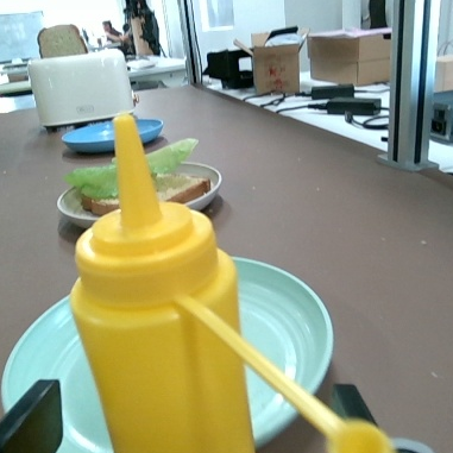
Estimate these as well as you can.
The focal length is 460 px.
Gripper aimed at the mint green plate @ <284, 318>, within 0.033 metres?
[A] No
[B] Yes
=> A
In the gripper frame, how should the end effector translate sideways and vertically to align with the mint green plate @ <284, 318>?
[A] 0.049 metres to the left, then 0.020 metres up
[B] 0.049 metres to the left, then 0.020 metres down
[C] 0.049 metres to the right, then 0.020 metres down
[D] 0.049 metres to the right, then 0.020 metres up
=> C
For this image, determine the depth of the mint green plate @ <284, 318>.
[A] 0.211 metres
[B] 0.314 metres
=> B
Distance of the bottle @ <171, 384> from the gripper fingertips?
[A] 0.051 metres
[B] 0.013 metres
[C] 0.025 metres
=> A
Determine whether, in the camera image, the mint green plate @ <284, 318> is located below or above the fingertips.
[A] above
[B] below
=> A
